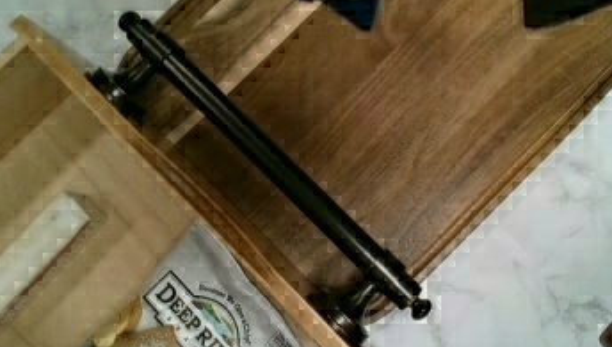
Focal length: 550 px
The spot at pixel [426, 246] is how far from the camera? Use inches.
17.1 inches, roughly.
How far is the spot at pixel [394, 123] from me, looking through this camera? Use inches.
Roughly 17.7 inches.
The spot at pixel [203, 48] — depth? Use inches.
Estimated at 18.3 inches.
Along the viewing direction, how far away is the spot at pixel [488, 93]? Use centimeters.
The spot at pixel [488, 93] sits about 44.4 centimeters away.
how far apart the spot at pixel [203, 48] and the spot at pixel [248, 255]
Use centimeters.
roughly 19.7 centimeters
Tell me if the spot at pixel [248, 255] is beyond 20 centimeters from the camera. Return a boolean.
true
